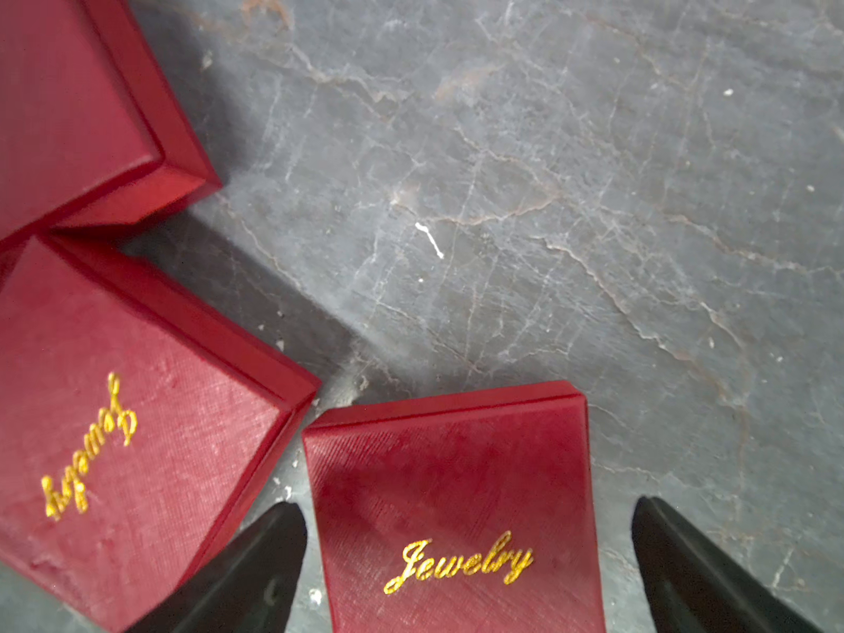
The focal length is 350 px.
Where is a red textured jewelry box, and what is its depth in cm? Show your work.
Pixel: (452, 482)
Opposite edges: (317, 527), (592, 505)
Size in the image = sqrt((592 - 317)^2 + (527 - 505)^2) = 276 px
Physical size ≈ 8.1 cm
Distance from the camera = focal length * physical size / size in the image = 350 * 8.1 / 276 = 10.3 cm
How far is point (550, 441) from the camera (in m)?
0.102
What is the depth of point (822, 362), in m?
0.139
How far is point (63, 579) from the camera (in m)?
0.103
